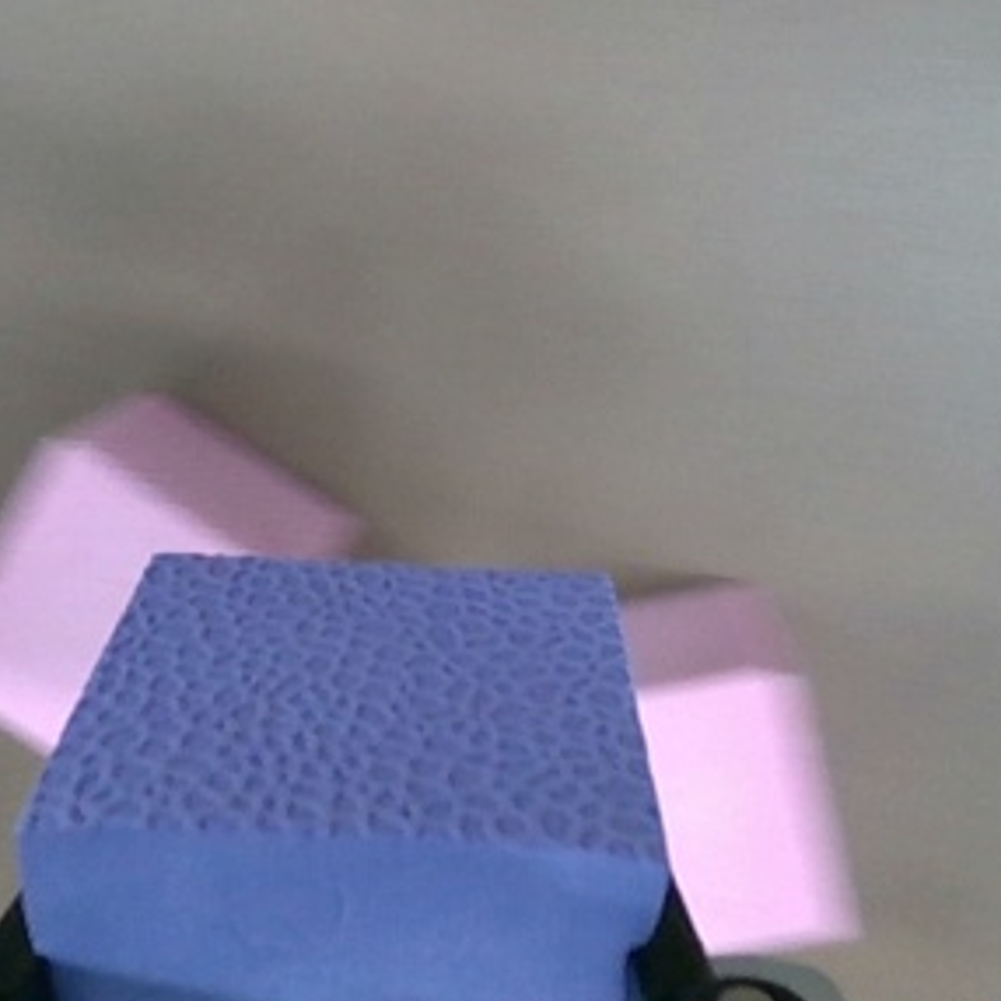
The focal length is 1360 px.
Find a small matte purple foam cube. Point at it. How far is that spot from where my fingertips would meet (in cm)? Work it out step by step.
Where the fingertips would meet: pixel (356, 880), depth ≈ 16.4 cm
Small matte purple foam cube: pixel (341, 838), depth ≈ 12.0 cm
Forward = object depth − fingertip depth = 12.0 − 16.4 = -4.4 cm
Right of the fingertips ≈ 0.2 cm
Down from the fingertips ≈ -2.0 cm
Straight-line distance = √(forward² + right² + down²) = √((-4.4)² + 0.2² + (-2.0)²) = 4.8 cm
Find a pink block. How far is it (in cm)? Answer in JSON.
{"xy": [145, 477], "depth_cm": 29.1}
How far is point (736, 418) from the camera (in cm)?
32.5
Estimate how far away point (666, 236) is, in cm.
31.9
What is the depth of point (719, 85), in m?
0.312
